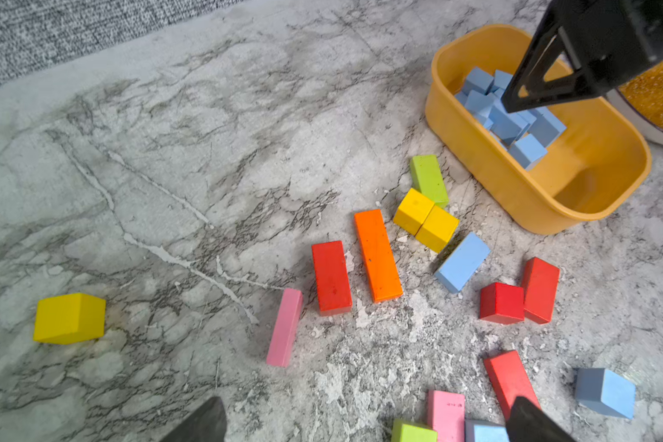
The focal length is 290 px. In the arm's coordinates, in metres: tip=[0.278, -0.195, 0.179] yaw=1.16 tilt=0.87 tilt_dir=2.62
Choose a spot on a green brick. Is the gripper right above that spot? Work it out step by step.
Green brick: at (413, 441)
Going straight down, the gripper lands at: (335, 388)
Offset right in the image ≈ 0.058 m
Offset up in the image ≈ -0.033 m
Image right, in the arm's axes = (cos(yaw), sin(yaw)) = (cos(1.16), sin(1.16)) = (0.399, 0.917)
Image up, in the arm's axes = (-sin(yaw), cos(yaw)) = (-0.917, 0.399)
Move = offset right * image right + offset up * image up = 0.058 * (0.399, 0.917) + (-0.033) * (-0.917, 0.399) = (0.053, 0.040) m
Target = tip + move = (0.278, -0.195) + (0.053, 0.040) = (0.331, -0.155) m
Distance to move = sqrt(0.053^2 + 0.040^2) = 0.066 m
Lined up (within 0.02 m)? 0.066 >= 0.02, so no
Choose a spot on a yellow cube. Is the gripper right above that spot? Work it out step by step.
Yellow cube: at (69, 322)
Going straight down, the gripper lands at: (335, 388)
Offset right in the image ≈ -0.204 m
Offset up in the image ≈ 0.044 m
Image right, in the arm's axes = (cos(yaw), sin(yaw)) = (cos(1.16), sin(1.16)) = (0.399, 0.917)
Image up, in the arm's axes = (-sin(yaw), cos(yaw)) = (-0.917, 0.399)
Move = offset right * image right + offset up * image up = -0.204 * (0.399, 0.917) + 0.044 * (-0.917, 0.399) = (-0.122, -0.170) m
Target = tip + move = (0.278, -0.195) + (-0.122, -0.170) = (0.156, -0.365) m
Distance to move = sqrt((-0.122)^2 + (-0.170)^2) = 0.209 m
Lined up (within 0.02 m)? 0.209 >= 0.02, so no
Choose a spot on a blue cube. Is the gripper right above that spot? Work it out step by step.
Blue cube: at (604, 391)
Going straight down, the gripper lands at: (335, 388)
Offset right in the image ≈ 0.228 m
Offset up in the image ≈ -0.002 m
Image right, in the arm's axes = (cos(yaw), sin(yaw)) = (cos(1.16), sin(1.16)) = (0.399, 0.917)
Image up, in the arm's axes = (-sin(yaw), cos(yaw)) = (-0.917, 0.399)
Move = offset right * image right + offset up * image up = 0.228 * (0.399, 0.917) + (-0.002) * (-0.917, 0.399) = (0.093, 0.208) m
Target = tip + move = (0.278, -0.195) + (0.093, 0.208) = (0.371, 0.013) m
Distance to move = sqrt(0.093^2 + 0.208^2) = 0.228 m
Lined up (within 0.02 m)? 0.228 >= 0.02, so no
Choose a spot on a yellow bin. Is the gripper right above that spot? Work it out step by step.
Yellow bin: at (596, 165)
Going straight down, the gripper lands at: (335, 388)
Offset right in the image ≈ 0.307 m
Offset up in the image ≈ 0.231 m
Image right, in the arm's axes = (cos(yaw), sin(yaw)) = (cos(1.16), sin(1.16)) = (0.399, 0.917)
Image up, in the arm's axes = (-sin(yaw), cos(yaw)) = (-0.917, 0.399)
Move = offset right * image right + offset up * image up = 0.307 * (0.399, 0.917) + 0.231 * (-0.917, 0.399) = (-0.089, 0.374) m
Target = tip + move = (0.278, -0.195) + (-0.089, 0.374) = (0.189, 0.179) m
Distance to move = sqrt((-0.089)^2 + 0.374^2) = 0.384 m
Lined up (within 0.02 m)? 0.384 >= 0.02, so no
